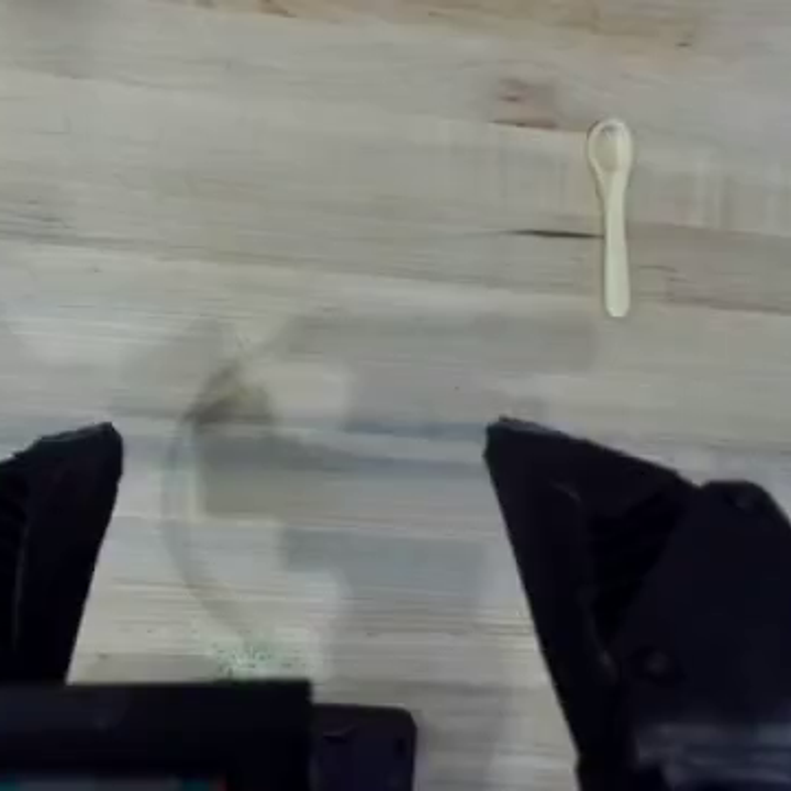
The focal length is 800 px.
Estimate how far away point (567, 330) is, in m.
0.46
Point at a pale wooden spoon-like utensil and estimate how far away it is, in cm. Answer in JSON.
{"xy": [607, 141], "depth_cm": 45.3}
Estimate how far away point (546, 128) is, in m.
0.45
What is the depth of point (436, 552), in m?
0.46
